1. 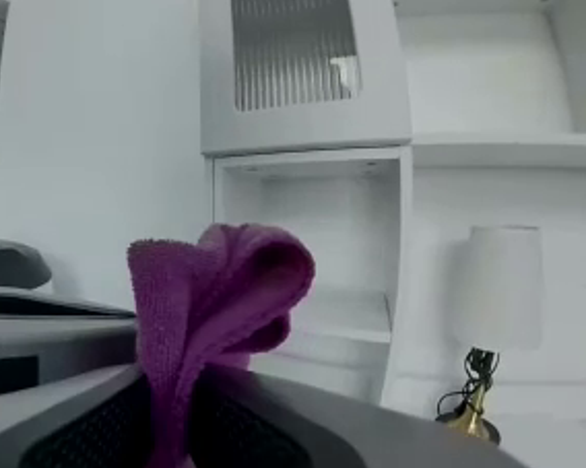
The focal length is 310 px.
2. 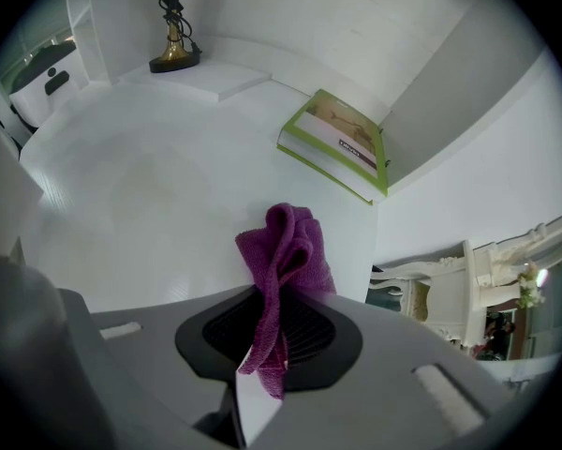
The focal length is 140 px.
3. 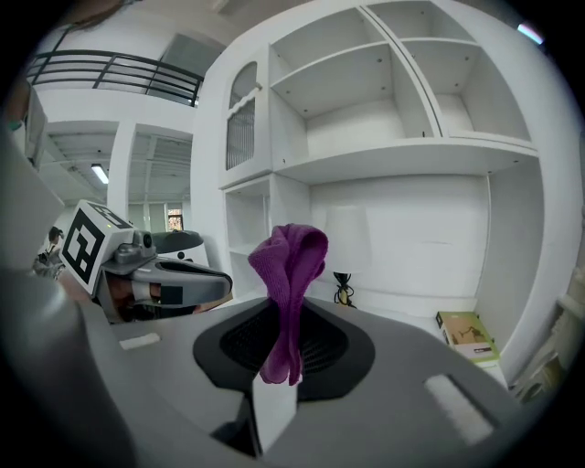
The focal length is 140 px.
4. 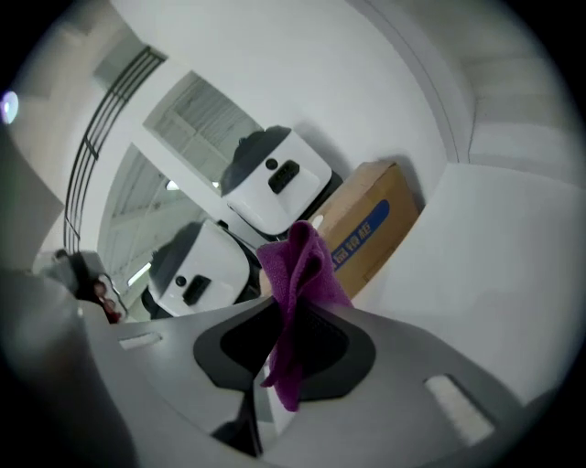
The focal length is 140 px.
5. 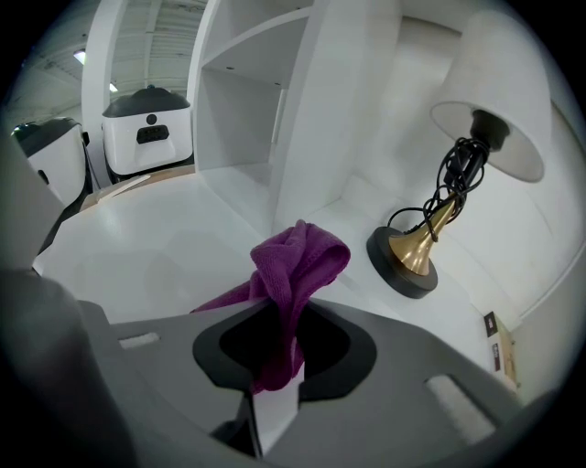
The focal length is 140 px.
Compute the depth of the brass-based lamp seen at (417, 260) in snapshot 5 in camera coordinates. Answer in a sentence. The brass-based lamp seen at (417, 260) in snapshot 5 sits about 149 millimetres away.
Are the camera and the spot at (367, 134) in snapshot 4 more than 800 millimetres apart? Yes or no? no
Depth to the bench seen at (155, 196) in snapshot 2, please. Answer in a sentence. I'd say 110 millimetres.
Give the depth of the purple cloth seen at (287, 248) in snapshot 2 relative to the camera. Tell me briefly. Roughly 100 millimetres.
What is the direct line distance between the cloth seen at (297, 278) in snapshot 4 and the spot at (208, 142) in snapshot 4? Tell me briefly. ~3624 millimetres
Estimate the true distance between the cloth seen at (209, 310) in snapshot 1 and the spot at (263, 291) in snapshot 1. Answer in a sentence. I get 18 millimetres.
